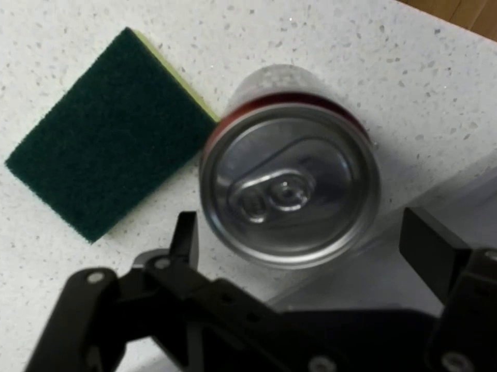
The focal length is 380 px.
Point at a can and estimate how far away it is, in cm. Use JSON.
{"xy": [290, 172], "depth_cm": 11.1}
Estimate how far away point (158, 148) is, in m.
0.20
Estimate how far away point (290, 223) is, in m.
0.12
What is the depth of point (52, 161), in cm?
21.3
